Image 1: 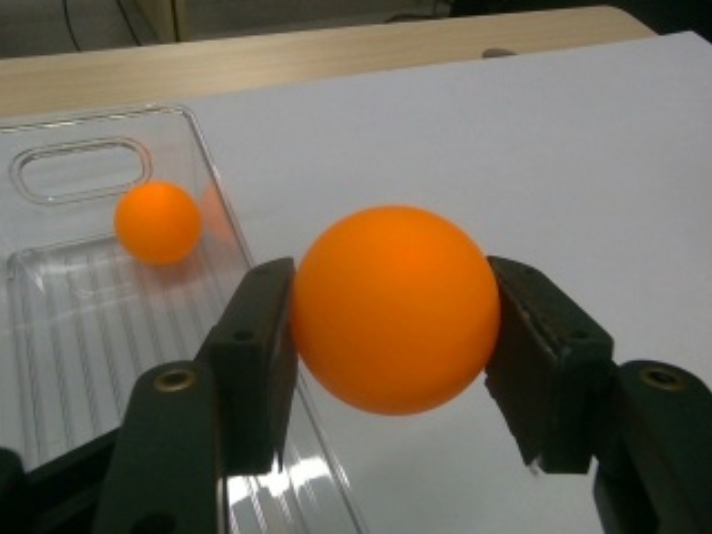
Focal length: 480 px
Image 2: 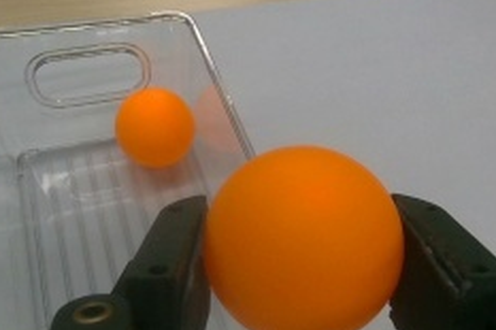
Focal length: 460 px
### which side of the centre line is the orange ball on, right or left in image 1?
left

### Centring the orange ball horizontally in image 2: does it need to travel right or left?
right

